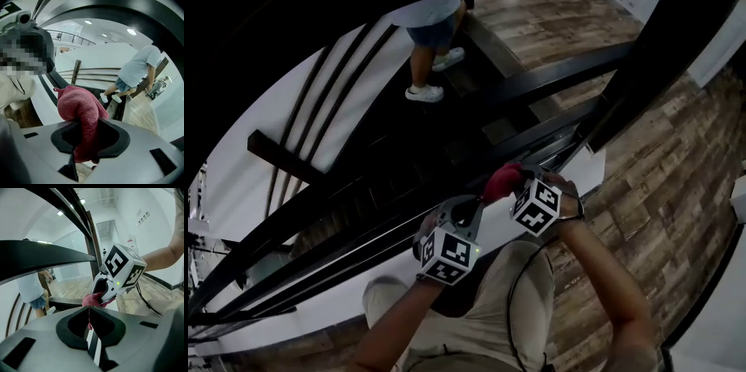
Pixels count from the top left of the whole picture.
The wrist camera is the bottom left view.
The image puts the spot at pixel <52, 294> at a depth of 4.8 feet.
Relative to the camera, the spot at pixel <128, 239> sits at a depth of 4.8 feet.
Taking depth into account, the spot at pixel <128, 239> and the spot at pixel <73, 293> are 7.7 feet apart.
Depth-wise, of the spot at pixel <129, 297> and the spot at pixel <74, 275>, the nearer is the spot at pixel <129, 297>.
